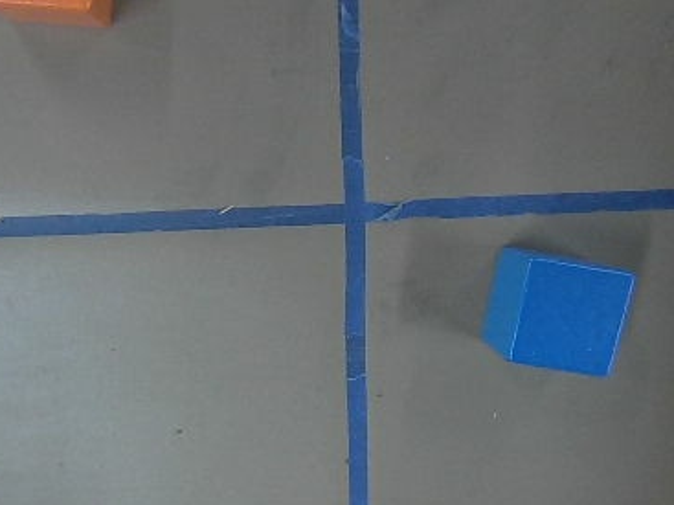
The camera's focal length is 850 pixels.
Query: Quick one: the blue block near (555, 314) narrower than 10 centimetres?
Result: Yes
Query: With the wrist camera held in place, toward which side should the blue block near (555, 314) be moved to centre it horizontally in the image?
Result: left
